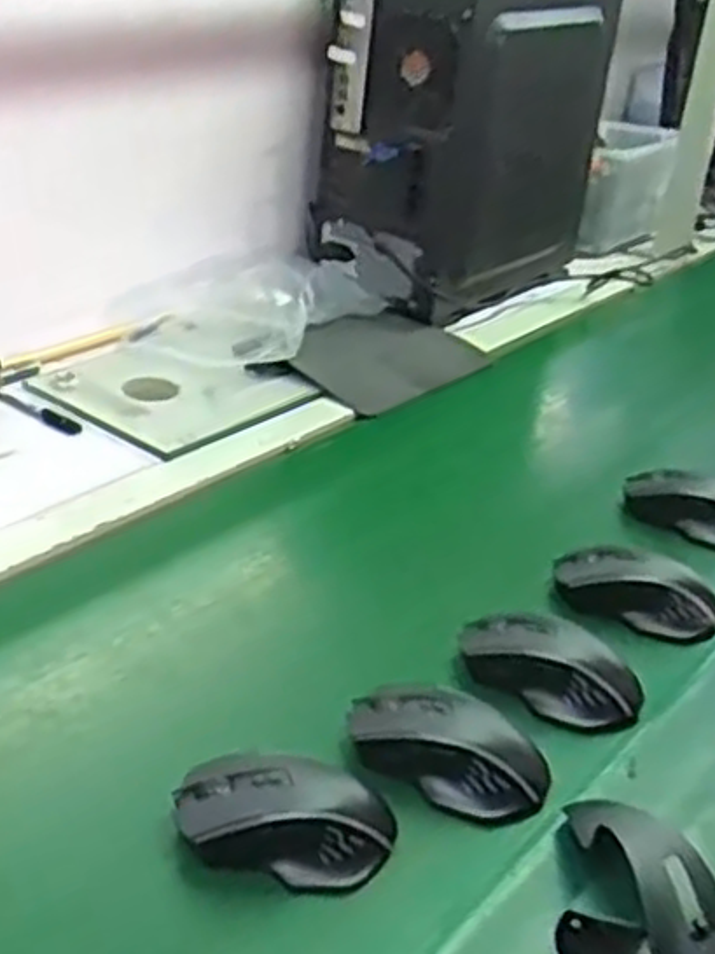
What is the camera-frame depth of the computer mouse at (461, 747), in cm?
66.4
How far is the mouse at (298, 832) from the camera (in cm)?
60.5
